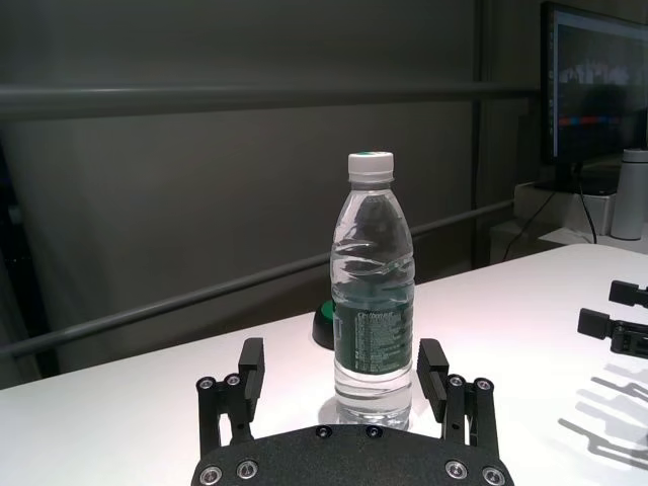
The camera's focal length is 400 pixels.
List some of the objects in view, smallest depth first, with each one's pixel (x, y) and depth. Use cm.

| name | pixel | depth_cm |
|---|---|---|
| clear plastic water bottle | [373, 269] | 28.5 |
| green and black button | [322, 333] | 45.2 |
| gray cylindrical bottle | [631, 209] | 96.7 |
| black computer monitor | [593, 69] | 101.4 |
| white box | [565, 210] | 110.7 |

